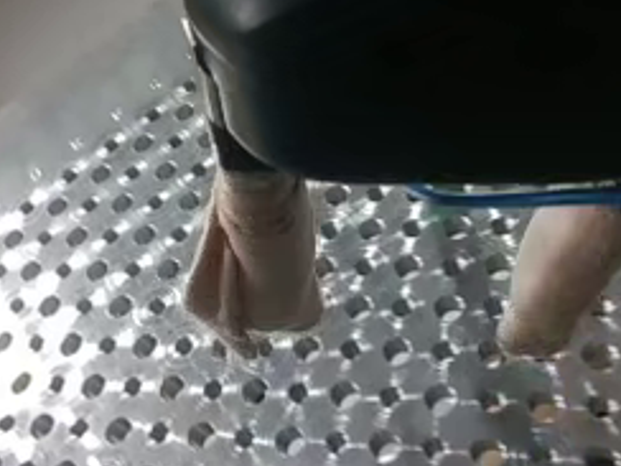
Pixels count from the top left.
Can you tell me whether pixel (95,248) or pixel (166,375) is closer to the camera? Pixel (166,375), I think.
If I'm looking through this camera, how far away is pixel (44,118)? I'd say 13.1 inches.
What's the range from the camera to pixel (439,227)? Its depth is about 9.4 inches.
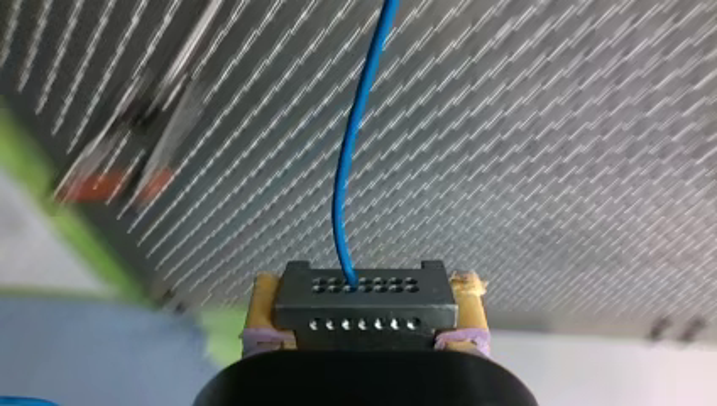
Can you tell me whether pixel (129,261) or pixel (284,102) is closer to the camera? Pixel (284,102), I think.
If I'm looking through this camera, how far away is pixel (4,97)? I'd say 14.0 inches.
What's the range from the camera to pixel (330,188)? Its depth is about 15.4 inches.
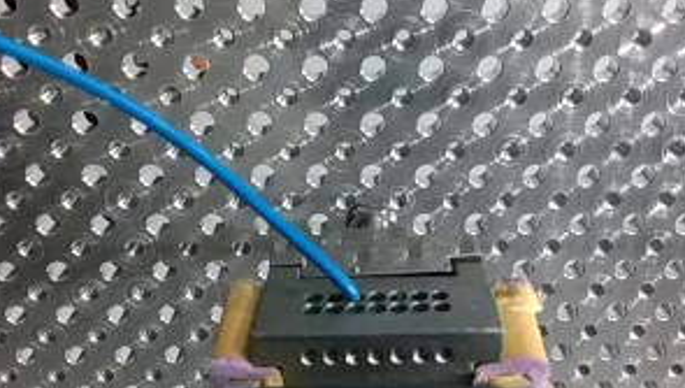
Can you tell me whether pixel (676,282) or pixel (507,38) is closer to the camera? Pixel (507,38), I think.
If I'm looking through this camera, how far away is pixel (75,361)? I'd say 11.7 inches.
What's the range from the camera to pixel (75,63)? Its depth is about 9.7 inches.
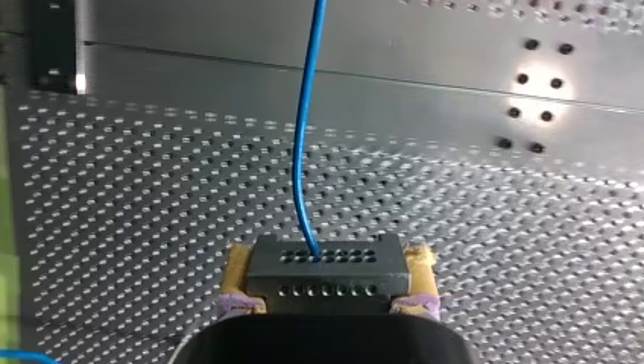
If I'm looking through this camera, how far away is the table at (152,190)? I'd say 19.4 inches.
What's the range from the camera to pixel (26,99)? Its depth is about 18.5 inches.
